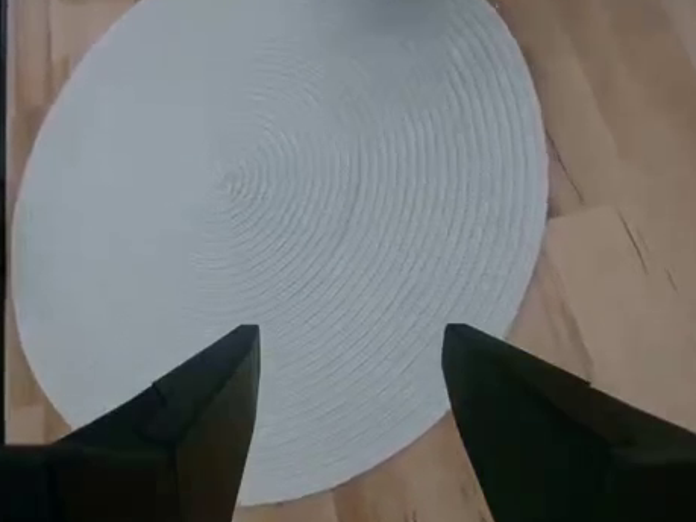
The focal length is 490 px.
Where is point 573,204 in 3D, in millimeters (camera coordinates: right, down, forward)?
(108, -28, 248)

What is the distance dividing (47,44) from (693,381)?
1.655 feet

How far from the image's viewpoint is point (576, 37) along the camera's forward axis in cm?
26.6

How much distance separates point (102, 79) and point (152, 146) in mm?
87

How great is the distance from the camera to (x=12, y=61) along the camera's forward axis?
0.410 meters

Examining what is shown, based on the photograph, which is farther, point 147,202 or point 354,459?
point 147,202

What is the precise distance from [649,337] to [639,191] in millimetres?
68

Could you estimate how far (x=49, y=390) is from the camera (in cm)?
31.4

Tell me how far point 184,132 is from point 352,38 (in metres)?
0.128

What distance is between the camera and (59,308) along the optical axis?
1.075ft

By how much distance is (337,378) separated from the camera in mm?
263

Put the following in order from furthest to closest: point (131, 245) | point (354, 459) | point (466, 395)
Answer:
point (131, 245) > point (354, 459) > point (466, 395)

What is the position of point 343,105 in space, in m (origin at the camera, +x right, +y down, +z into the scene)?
(-0.003, -0.093, 0.293)

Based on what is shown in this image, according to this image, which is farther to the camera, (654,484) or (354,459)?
(354,459)

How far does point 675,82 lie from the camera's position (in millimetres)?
248

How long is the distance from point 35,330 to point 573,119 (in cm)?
36.3

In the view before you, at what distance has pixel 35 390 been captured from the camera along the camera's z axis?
1.042 feet

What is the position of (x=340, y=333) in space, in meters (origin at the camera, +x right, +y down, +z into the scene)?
(-0.005, 0.039, 0.267)

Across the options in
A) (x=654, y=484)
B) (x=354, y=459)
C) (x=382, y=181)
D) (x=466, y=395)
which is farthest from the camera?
(x=382, y=181)

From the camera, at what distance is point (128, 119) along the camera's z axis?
0.349m

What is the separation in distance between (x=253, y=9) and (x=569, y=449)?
13.65 inches

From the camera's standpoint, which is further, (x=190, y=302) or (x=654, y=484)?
(x=190, y=302)

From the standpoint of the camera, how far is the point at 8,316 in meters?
0.340
